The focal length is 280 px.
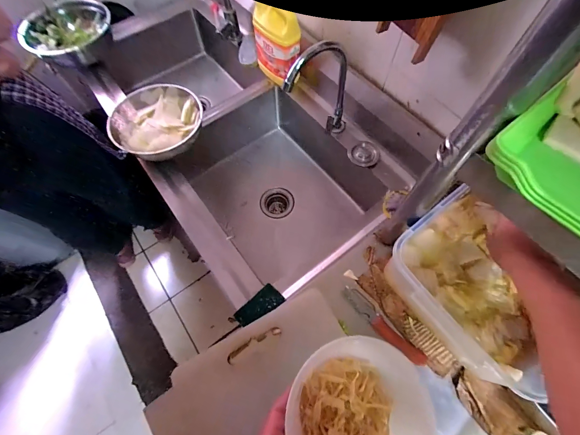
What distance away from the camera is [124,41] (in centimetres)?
104.9

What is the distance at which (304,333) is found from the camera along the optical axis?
0.50 m

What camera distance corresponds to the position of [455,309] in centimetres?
45.8

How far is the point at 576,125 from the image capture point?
27.3cm

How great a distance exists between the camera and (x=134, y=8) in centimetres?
117.6

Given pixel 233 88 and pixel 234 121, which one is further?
pixel 233 88

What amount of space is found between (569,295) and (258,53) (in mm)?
898

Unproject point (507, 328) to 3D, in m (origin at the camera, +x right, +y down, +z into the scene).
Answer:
(0.344, 0.174, 0.455)

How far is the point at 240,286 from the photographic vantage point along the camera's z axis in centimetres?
66.5

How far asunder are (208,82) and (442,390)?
1.39 metres

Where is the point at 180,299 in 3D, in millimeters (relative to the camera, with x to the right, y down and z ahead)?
(-552, 412, 1439)

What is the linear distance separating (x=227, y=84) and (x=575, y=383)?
1462 millimetres

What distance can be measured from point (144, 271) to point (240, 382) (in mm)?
1150

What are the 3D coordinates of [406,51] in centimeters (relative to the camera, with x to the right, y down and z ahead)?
(26.8, -38.1, 64.7)

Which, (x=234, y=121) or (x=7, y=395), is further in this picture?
(x=7, y=395)

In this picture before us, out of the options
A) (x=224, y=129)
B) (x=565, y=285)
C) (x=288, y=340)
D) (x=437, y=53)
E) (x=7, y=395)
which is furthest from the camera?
(x=7, y=395)

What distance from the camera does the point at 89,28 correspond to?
939mm

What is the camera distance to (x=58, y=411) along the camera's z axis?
1.34 meters

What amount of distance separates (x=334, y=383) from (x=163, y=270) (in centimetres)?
131.1

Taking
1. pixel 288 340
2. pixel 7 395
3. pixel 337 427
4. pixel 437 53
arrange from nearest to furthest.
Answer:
pixel 337 427
pixel 288 340
pixel 437 53
pixel 7 395

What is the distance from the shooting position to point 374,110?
0.74 metres

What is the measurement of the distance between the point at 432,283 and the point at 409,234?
0.12 m

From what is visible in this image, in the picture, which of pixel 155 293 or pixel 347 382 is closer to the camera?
pixel 347 382
